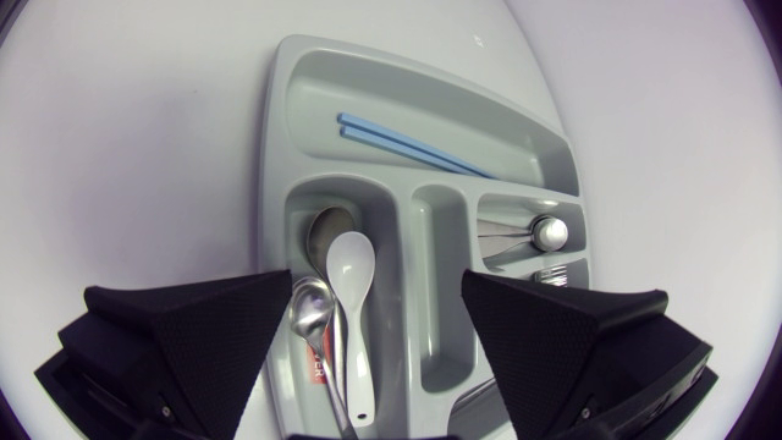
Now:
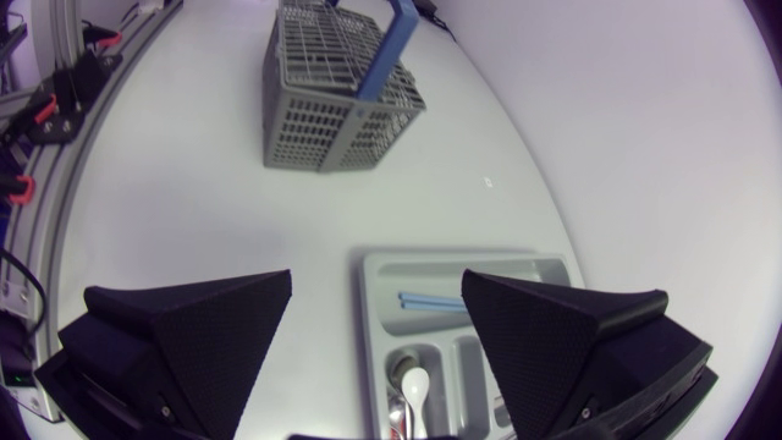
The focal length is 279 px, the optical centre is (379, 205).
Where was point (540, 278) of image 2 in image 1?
[538, 163]
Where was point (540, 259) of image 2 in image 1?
[538, 131]
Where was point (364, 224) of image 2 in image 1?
[301, 25]
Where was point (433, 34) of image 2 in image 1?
out of view
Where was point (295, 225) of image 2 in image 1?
[202, 19]
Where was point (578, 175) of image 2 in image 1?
[581, 74]
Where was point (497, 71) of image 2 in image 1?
out of view
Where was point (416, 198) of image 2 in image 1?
[381, 19]
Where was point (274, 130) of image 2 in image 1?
out of view
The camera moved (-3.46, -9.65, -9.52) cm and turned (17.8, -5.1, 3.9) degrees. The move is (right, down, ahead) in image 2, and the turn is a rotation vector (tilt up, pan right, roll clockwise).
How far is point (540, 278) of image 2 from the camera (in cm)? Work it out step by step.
In image 1: (538, 163)
Lens distortion: too large to triangulate
Estimated depth ≈ 41.3 cm
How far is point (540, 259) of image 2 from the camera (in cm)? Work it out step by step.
In image 1: (538, 131)
Lens distortion: too large to triangulate
Estimated depth ≈ 35.9 cm
